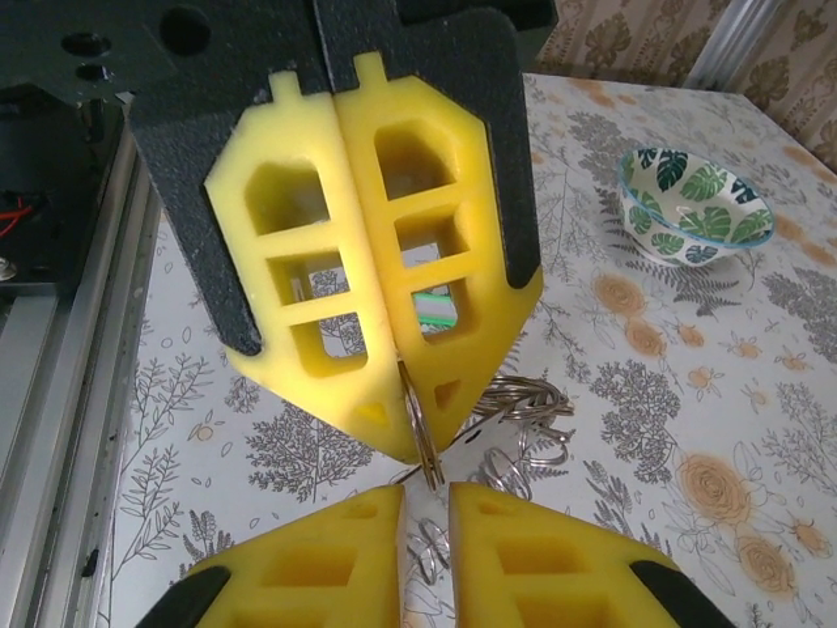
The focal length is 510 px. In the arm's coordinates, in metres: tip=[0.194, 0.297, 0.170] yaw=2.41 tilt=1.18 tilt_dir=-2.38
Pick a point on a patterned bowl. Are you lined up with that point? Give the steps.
Patterned bowl: at (691, 203)
Where the gripper would land, going straight down: below the picture
Gap right in the picture ≈ 0.262 m
Gap up in the picture ≈ 0.327 m
Picture right, in the arm's axes = (cos(yaw), sin(yaw)) = (cos(2.41), sin(2.41)) = (-0.744, 0.668)
Picture up, in the arm's axes = (-sin(yaw), cos(yaw)) = (-0.668, -0.744)
Move = gap right * picture right + gap up * picture up = 0.262 * (-0.744, 0.668) + 0.327 * (-0.668, -0.744) = (-0.413, -0.068) m
Target = tip + move = (0.194, 0.297) + (-0.413, -0.068) = (-0.219, 0.229) m
Distance to move = sqrt((-0.413)^2 + (-0.068)^2) = 0.419 m
Lined up (within 0.02 m)? 0.419 >= 0.02, so no
